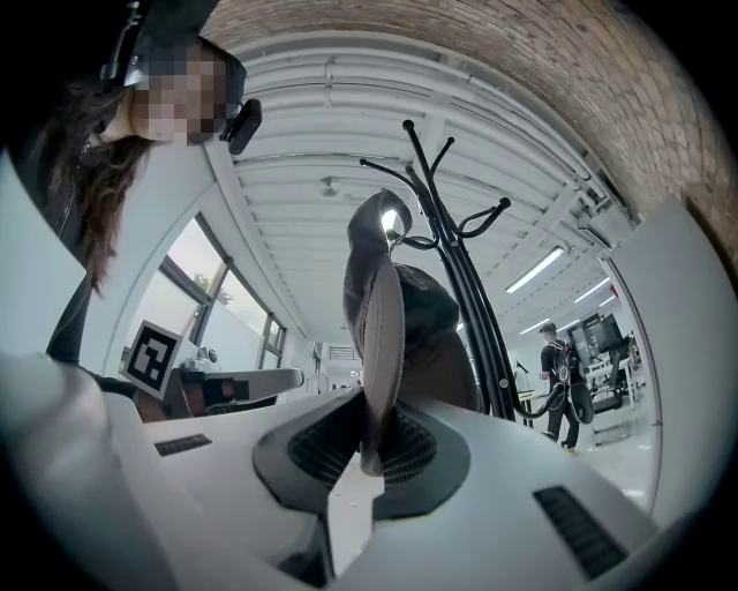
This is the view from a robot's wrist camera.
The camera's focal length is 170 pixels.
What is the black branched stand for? Hanging coats and hats.
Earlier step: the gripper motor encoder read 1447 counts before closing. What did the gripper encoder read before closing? It read 1447 counts.
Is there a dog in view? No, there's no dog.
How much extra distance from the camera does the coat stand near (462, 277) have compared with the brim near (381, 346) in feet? The range offset of the coat stand near (462, 277) beyond the brim near (381, 346) is 0.6 feet.
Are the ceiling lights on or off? The ceiling lights are on.
